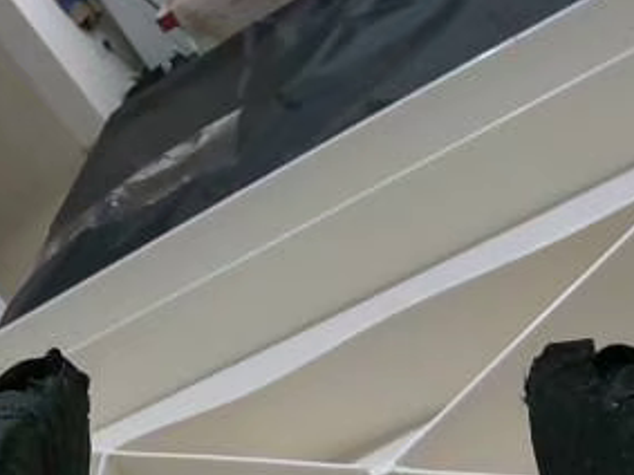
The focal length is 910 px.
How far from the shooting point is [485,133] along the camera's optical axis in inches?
10.15

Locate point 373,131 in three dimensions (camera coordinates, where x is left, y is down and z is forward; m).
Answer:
(-0.018, -0.034, 0.293)

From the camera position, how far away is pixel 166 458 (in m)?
0.227

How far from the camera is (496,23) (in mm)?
432

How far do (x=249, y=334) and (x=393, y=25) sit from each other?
269 millimetres

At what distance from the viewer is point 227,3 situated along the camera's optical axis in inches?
39.51

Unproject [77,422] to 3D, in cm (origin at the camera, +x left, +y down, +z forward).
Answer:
(2.8, 2.1, 10.1)

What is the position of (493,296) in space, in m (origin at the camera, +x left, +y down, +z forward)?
(-0.041, 0.014, 0.211)

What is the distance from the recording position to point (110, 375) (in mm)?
301

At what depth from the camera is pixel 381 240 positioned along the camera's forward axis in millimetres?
273

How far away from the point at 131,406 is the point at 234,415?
83 mm

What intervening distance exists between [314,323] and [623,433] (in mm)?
205

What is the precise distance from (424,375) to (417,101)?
10.0cm

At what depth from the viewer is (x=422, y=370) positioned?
0.223 metres

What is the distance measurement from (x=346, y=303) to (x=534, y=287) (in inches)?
3.31

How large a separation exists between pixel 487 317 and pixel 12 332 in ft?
0.649

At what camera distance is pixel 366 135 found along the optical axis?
0.965ft

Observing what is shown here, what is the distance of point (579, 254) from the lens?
0.205 m
